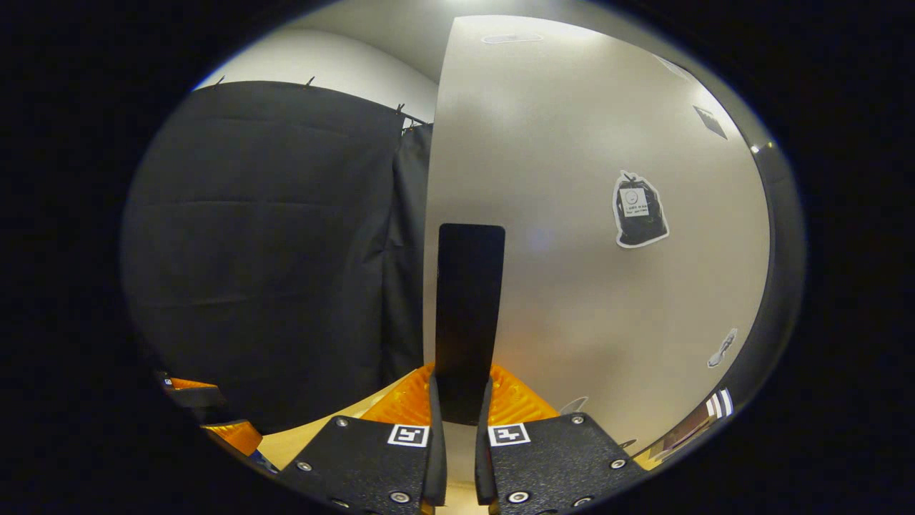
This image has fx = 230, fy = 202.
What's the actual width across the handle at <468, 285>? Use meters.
0.034
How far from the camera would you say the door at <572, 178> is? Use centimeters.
14.3
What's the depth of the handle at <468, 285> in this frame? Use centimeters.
11.9
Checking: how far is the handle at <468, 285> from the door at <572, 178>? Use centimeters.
11.8
